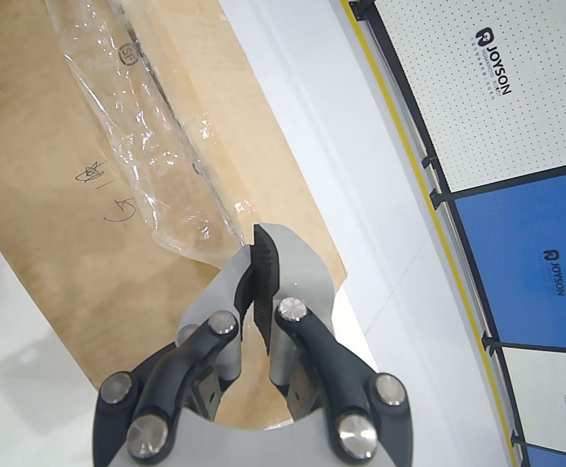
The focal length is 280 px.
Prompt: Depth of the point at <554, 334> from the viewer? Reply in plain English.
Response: 214 cm from the camera.

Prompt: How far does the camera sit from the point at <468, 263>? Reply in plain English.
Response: It's about 234 cm away.

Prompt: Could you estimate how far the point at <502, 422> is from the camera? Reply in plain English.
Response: I'd estimate 261 cm.

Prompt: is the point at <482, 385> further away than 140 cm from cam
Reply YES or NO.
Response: YES

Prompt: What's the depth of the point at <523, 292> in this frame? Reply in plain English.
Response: Depth: 216 cm.

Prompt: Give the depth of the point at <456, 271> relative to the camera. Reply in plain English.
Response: About 228 cm from the camera.

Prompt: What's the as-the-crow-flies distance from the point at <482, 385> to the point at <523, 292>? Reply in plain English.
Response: It's about 88 cm.

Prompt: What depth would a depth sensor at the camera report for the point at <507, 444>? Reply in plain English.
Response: Its depth is about 267 cm.

